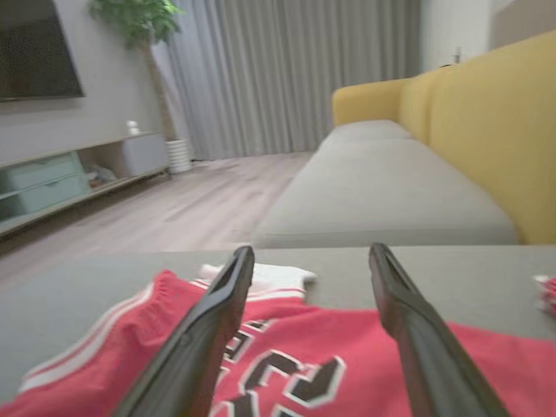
**Question:** So which is further, the surface at <90, 159> or the surface at <346, 78>?
**Answer:** The surface at <346, 78>

**Question:** the depth at the surface at <211, 32>? In feet, please.
**Answer:** 11 feet

**Question:** hey which is further back, the surface at <161, 119> or the surface at <44, 120>
**Answer:** The surface at <161, 119>

**Question:** Tell me the distance from the viewpoint to the surface at <240, 222>. In feet, please.
**Answer:** 5 feet

